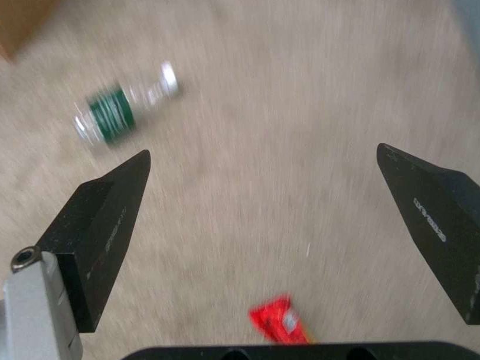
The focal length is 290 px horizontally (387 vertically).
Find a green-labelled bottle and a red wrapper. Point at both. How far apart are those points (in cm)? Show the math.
Green-labelled bottle: pixel (116, 114), depth ≈ 45.7 cm
Red wrapper: pixel (278, 321), depth ≈ 32.4 cm
Gap across the image ≈ 30.8 cm
Depth gap = 45.7 - 32.4 = 13.3 cm
Straight-line distance = sqrt(gap across the image^2 + depth gap^2) = sqrt(30.8^2 + 13.3^2) = 33.5 cm
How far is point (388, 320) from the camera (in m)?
0.327
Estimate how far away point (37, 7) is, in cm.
67.8
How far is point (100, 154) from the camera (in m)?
0.472
